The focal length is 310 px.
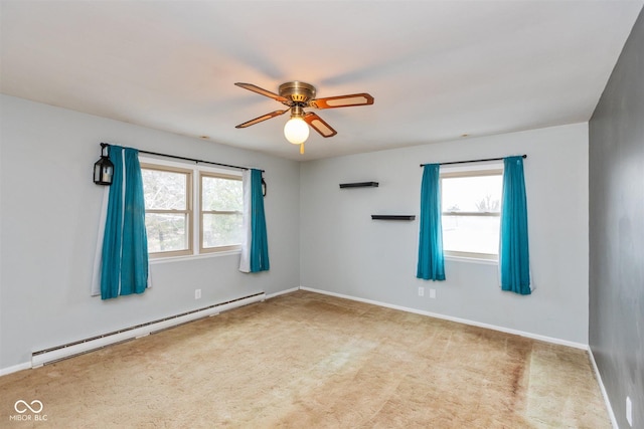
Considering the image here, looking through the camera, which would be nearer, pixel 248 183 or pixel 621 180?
pixel 621 180

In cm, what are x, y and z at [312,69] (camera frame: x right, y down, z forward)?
(-7, -105, 224)

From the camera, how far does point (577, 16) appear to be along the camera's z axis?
1.65 meters

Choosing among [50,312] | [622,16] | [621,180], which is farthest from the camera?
[50,312]

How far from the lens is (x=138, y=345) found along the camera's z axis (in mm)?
3455

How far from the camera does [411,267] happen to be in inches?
186

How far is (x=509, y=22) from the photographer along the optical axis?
171 centimetres

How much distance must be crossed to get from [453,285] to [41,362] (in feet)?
15.6

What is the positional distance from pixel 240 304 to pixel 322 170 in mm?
2761

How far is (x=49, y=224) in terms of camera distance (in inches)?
121

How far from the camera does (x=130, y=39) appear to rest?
1.90m

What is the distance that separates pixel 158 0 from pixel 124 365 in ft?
10.2

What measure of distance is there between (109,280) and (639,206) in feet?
14.6

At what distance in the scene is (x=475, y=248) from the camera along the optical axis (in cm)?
425

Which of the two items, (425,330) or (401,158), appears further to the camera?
(401,158)

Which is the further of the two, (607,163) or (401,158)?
(401,158)

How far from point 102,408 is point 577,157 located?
5.17 m

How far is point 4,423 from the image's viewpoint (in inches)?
85.1

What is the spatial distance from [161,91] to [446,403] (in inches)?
138

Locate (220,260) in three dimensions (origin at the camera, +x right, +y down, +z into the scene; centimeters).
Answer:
(-153, 70, 469)

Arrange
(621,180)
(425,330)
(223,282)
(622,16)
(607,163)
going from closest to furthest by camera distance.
(622,16) < (621,180) < (607,163) < (425,330) < (223,282)

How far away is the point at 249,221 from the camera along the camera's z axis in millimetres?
4902

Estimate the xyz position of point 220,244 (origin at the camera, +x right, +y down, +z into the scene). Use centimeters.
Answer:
(-156, 47, 476)
